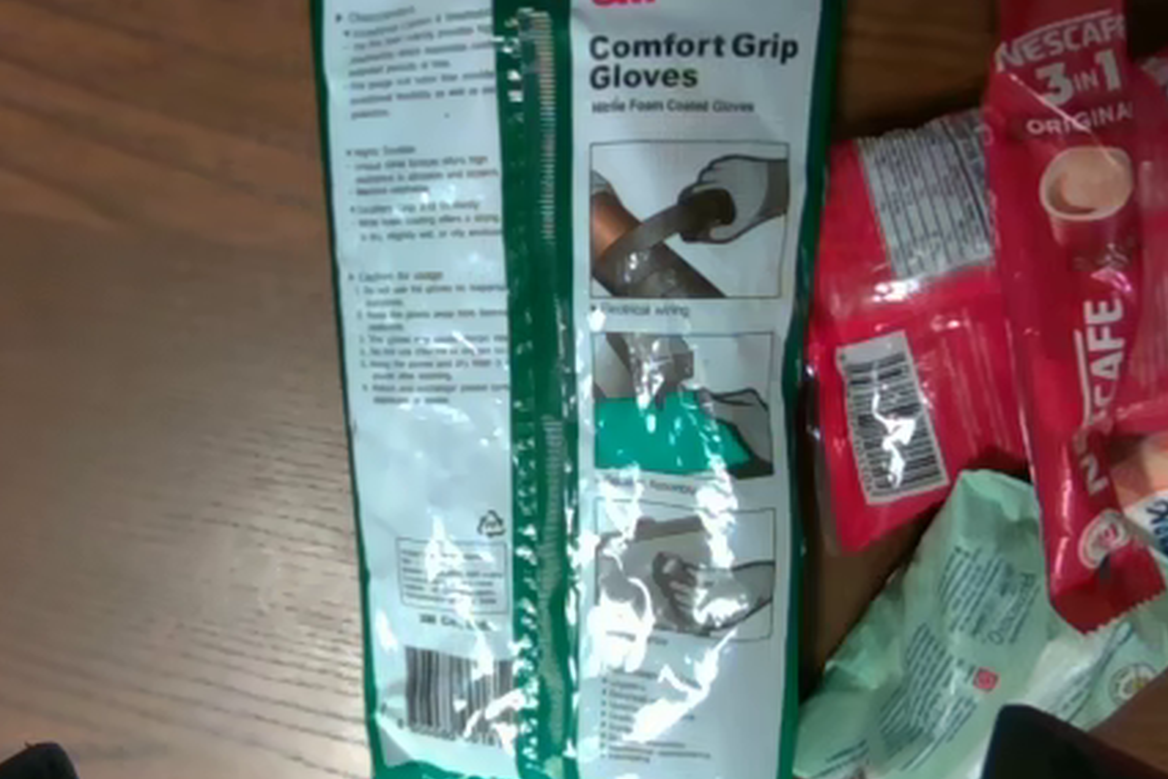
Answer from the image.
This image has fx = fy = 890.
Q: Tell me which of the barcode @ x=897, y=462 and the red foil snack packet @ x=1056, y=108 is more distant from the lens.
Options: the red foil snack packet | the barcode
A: the barcode
